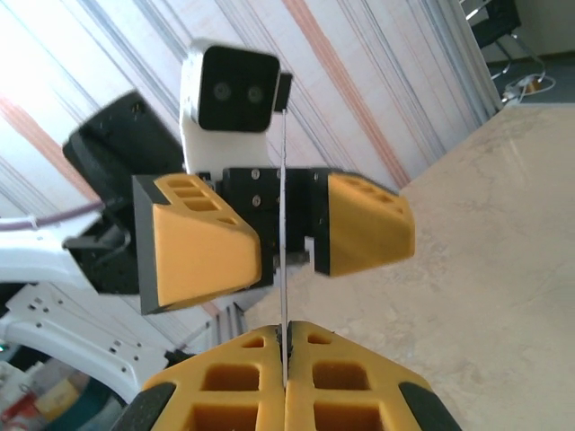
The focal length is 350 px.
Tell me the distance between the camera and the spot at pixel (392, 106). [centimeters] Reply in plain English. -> 75.4 centimetres, roughly.
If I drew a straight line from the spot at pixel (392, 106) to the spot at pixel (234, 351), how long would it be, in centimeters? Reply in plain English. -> Looks like 76.5 centimetres.
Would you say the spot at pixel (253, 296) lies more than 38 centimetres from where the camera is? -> yes
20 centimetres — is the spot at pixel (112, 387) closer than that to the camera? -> no
